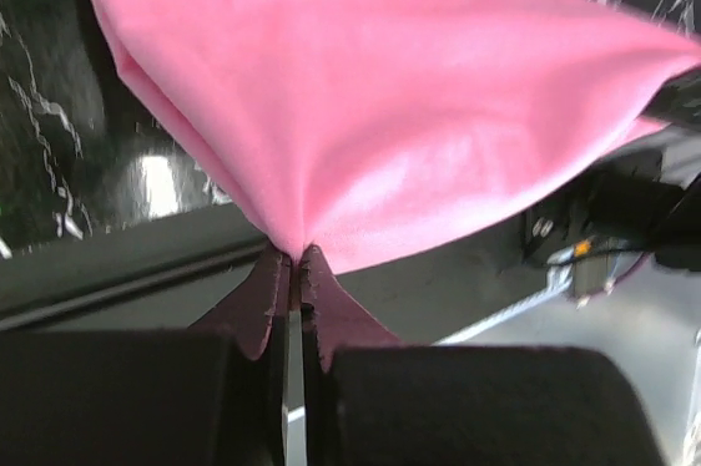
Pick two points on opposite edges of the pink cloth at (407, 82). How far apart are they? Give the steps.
Physical size: about 24.5 cm
Edge pixels: (126, 82), (662, 82)
Size in the image = 662 - 126 = 536 px
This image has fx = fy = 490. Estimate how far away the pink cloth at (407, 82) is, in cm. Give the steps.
Depth = focal length * physical size / size in the image = 490 * 24.5 / 536 = 22.4 cm
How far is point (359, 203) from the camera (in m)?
0.16
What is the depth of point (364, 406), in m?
0.03
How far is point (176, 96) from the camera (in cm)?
18.9
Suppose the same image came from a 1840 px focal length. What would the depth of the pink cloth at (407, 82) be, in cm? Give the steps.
Depth = focal length * physical size / size in the image = 1840 * 24.5 / 536 = 84.1 cm
